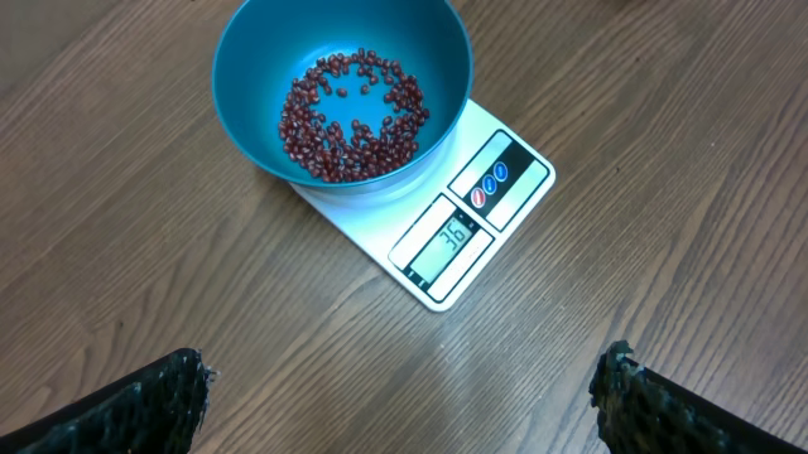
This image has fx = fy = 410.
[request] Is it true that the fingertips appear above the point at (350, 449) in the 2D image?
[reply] Yes.
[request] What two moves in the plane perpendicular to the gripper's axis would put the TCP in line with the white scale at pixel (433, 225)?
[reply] Move 2.1 cm to the right and 6.5 cm down.
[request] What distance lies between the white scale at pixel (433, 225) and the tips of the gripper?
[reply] I estimate 22.5 cm.
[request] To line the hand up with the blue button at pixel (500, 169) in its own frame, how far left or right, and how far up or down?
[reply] The in-plane displacement from the gripper axis to the blue button at pixel (500, 169) amounts to 7.5 cm to the right and 3.0 cm down.
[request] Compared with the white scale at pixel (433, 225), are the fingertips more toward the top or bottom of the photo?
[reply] The fingertips are nearer the bottom of the photo than the white scale at pixel (433, 225).
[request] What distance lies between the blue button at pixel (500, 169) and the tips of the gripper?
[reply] I estimate 25.7 cm.
